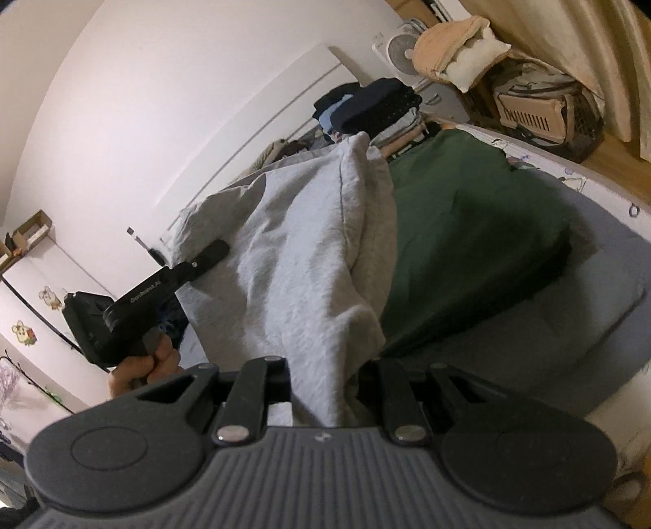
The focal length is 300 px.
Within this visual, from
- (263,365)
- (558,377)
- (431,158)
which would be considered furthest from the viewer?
(431,158)

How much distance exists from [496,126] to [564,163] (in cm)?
104.5

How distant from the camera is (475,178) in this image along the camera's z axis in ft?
0.982

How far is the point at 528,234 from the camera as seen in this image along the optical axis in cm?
23.8

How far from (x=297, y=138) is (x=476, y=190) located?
164.9cm

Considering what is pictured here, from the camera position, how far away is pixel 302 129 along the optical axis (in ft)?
5.626

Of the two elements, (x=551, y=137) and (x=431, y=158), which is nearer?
(x=431, y=158)

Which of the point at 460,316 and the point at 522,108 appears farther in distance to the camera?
the point at 522,108

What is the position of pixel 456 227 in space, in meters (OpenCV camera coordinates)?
(0.140, -0.047, 0.293)

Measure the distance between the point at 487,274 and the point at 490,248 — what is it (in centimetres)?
2.7

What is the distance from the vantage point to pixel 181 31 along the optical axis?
4.342 ft

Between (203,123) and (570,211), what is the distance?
6.553 ft

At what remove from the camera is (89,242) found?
212.6 centimetres

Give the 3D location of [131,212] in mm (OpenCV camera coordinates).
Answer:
(-1502, -476, 2005)

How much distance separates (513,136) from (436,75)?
0.430m

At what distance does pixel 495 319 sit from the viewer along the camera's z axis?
0.928ft

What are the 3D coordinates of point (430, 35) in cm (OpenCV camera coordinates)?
(53.2, -116.6, 107.2)

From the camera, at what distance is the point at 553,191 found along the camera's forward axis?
322 mm

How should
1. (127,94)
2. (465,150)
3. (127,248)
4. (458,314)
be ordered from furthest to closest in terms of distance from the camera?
(127,248)
(127,94)
(465,150)
(458,314)

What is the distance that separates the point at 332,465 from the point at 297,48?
201.2 cm

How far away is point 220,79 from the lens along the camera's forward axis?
5.077 feet

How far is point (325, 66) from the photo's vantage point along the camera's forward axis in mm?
1525

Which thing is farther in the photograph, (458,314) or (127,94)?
(127,94)
